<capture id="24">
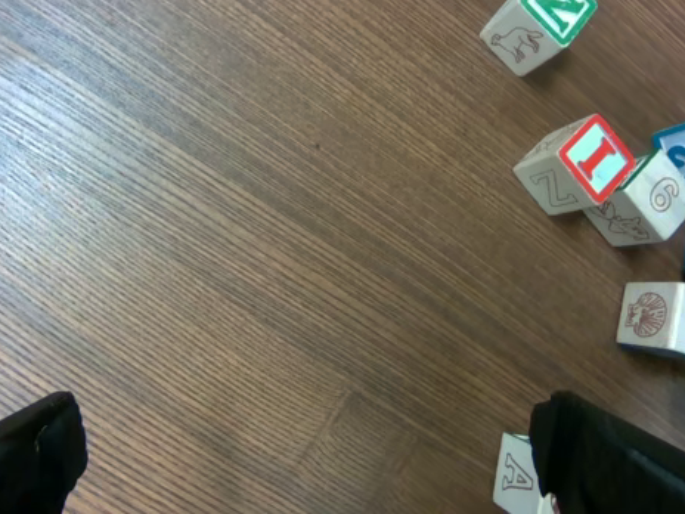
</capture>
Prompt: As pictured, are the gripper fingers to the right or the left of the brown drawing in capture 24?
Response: left

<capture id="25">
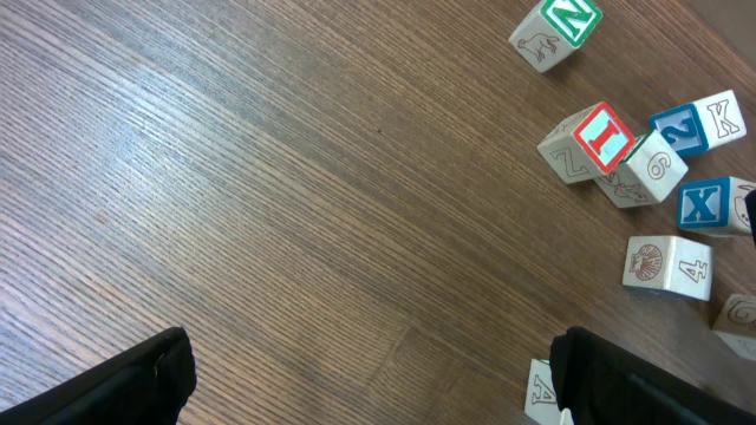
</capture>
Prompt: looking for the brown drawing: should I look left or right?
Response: right

